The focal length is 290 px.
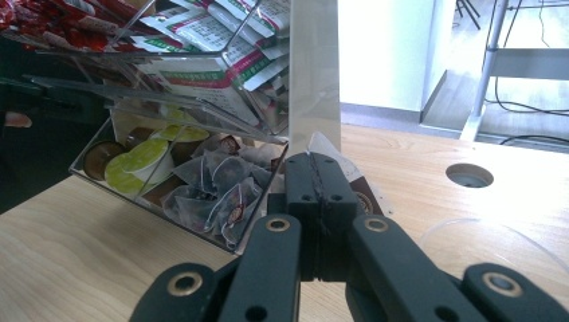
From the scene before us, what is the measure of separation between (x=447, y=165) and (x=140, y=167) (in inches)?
14.32

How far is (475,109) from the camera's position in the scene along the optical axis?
5.189 feet

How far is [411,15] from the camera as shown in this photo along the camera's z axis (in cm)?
148.0

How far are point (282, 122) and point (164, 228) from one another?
0.216 metres

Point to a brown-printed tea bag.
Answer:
(365, 197)

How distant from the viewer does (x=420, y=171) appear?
37.1 centimetres

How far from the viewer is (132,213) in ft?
1.234

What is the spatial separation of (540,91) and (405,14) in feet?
3.442

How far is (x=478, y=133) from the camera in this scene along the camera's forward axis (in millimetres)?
1516

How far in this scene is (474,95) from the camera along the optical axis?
6.164 ft

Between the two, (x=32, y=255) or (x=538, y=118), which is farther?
(x=538, y=118)

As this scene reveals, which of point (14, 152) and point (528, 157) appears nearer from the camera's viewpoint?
point (528, 157)

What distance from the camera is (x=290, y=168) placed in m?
0.109

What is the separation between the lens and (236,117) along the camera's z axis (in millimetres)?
221

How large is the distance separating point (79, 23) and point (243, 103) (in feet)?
0.484

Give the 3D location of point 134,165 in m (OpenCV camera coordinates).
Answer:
(-0.152, 0.005, 0.296)

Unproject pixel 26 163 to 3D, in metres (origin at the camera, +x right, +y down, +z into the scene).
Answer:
(-0.854, 0.008, 0.959)

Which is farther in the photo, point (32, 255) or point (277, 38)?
point (32, 255)
